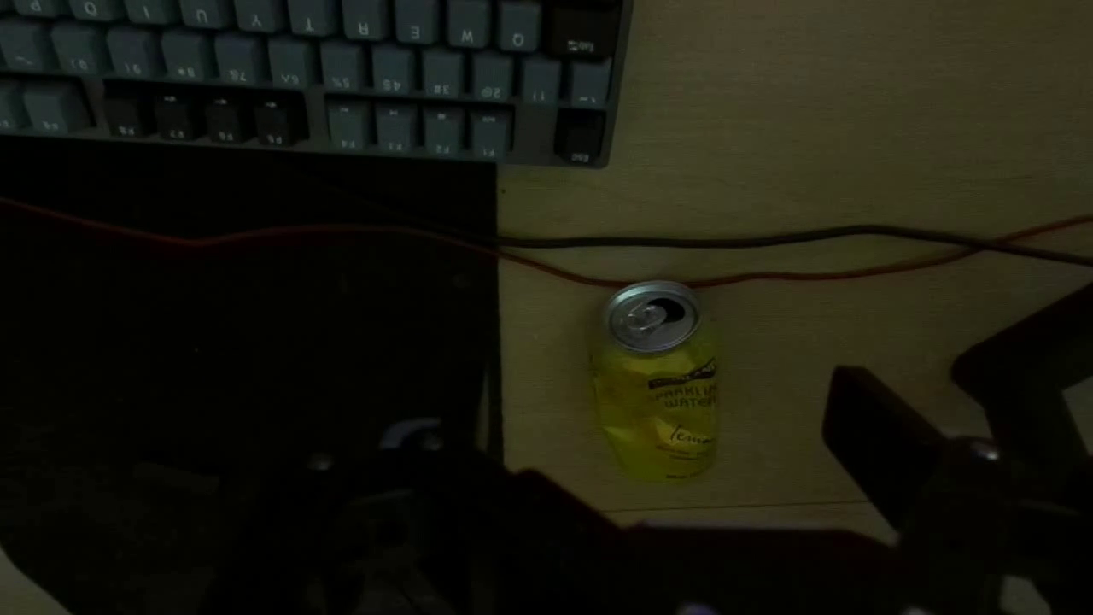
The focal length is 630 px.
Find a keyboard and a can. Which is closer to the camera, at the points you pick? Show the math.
Keyboard: pixel (438, 79), depth ≈ 26.2 cm
Can: pixel (654, 357), depth ≈ 32.6 cm
Comparison: 26.2 < 32.6
Closer to the camera: keyboard
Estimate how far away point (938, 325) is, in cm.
39.2
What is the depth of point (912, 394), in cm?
43.4
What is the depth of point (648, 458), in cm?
37.8
